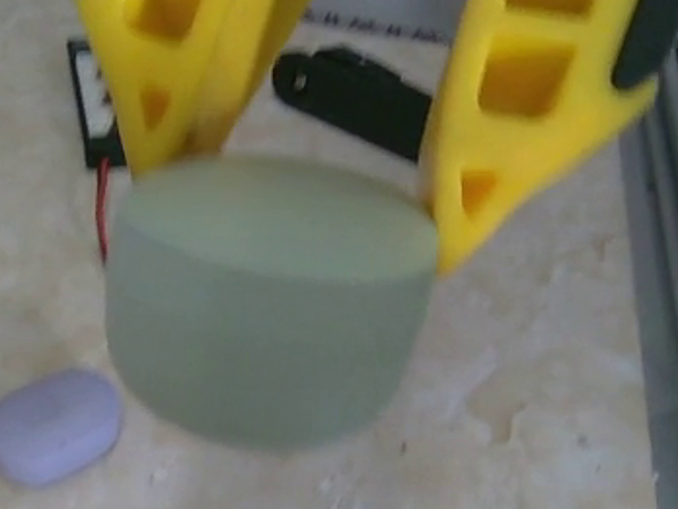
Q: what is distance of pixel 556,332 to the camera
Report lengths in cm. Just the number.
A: 42.9
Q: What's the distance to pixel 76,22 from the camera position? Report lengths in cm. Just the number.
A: 61.6
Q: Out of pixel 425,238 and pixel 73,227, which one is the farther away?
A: pixel 73,227
